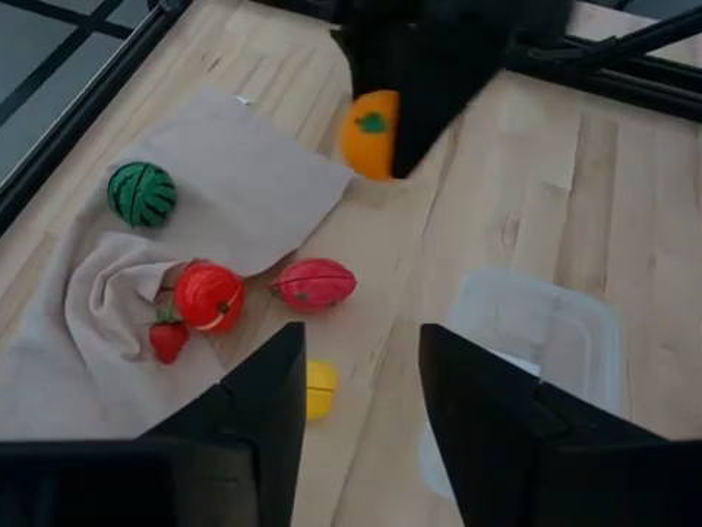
**The orange seen at x=370, y=135 nearer to the lens than the beige cloth seen at x=218, y=192?**
Yep

**From the viewpoint of this shot, is the point at x=50, y=30 under 2400 mm away?**
Yep

**Estimate the camera's range to the point at x=496, y=409. Use mm. Leave out the unit.**
70

**Please report the distance between the lens and the point at x=416, y=488. Use mm. Leave out the unit.**
375

**How distant is the beige cloth seen at x=218, y=192 from the orange seen at x=370, y=135 in mm? Leave out the unit.**
265

